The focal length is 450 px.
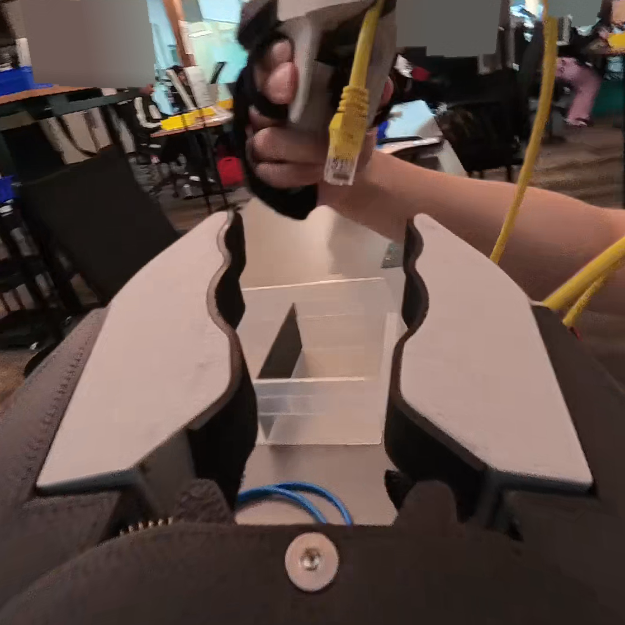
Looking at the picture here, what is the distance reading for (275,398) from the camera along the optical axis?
0.50 m

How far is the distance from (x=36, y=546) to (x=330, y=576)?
36mm

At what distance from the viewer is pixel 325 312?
66.7cm

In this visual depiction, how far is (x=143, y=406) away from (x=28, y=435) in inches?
0.65

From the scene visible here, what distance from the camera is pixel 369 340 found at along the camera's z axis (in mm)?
671

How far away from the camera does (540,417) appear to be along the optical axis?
0.235 ft

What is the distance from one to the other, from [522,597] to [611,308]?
39.7cm

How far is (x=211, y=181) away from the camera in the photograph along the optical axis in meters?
4.68

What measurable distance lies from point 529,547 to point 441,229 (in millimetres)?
74

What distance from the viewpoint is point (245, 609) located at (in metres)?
0.05

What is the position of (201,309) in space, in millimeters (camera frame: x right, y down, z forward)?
(-22, -2, 93)

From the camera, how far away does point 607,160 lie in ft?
10.33

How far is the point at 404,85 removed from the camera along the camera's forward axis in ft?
6.55

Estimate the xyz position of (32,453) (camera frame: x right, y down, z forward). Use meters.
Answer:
(-0.040, 0.019, 0.070)

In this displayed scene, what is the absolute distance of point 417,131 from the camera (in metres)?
1.98

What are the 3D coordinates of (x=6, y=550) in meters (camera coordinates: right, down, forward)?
(-0.037, 0.027, 0.061)
